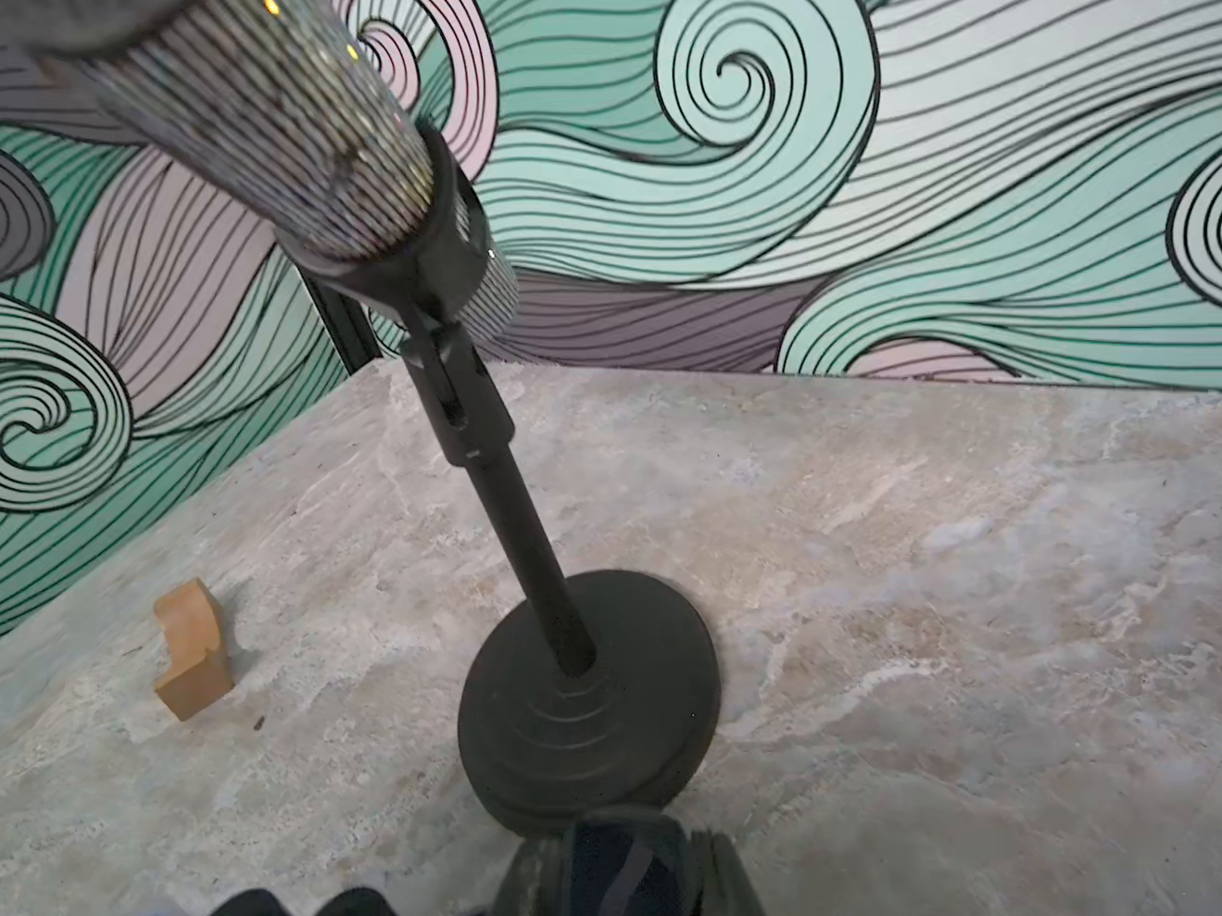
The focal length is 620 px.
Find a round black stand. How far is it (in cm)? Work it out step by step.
Location: (566, 744)
Edge pixels: (459, 731), (717, 665)
Apparent size = sqrt((717 - 459)**2 + (731 - 665)**2) = 266 px
True size ~ 9.9 cm
Depth = focal length * true size / apparent size = 620 * 9.9 / 266 = 23.1 cm
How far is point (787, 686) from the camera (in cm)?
22.7
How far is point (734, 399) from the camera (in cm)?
35.5
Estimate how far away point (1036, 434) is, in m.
0.286
